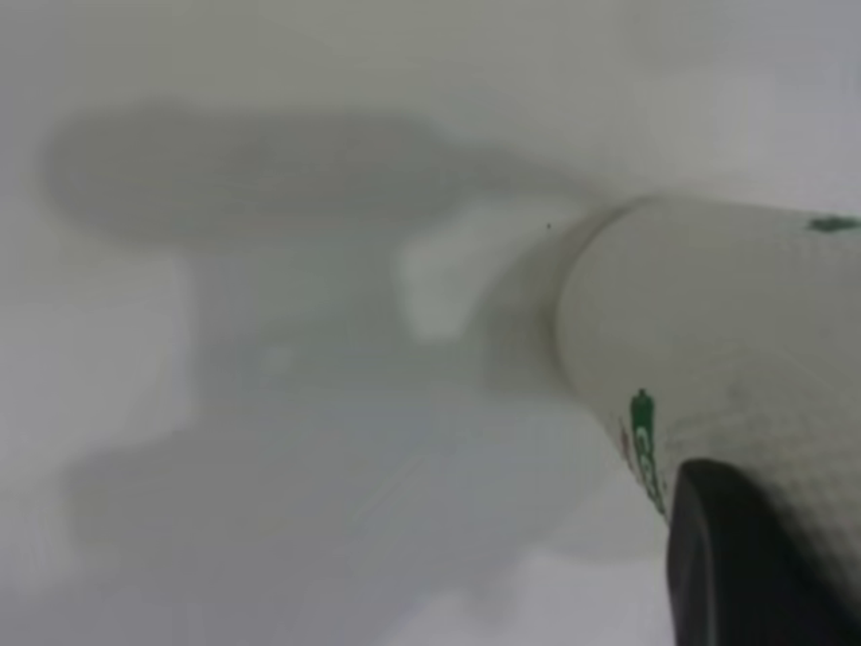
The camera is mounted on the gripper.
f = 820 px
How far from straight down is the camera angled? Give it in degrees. 12°
